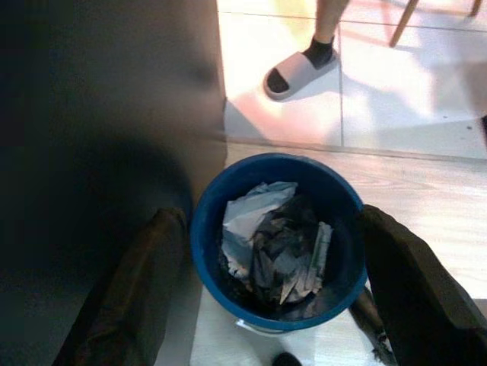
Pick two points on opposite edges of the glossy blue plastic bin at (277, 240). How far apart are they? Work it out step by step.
Real size ≈ 27.9 cm
Opposite edges: (272, 153), (283, 330)
Apparent size = √((283 - 272)² + (330 - 153)²) = 177 px
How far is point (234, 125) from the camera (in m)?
0.85
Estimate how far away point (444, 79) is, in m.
0.92
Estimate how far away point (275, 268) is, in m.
0.55
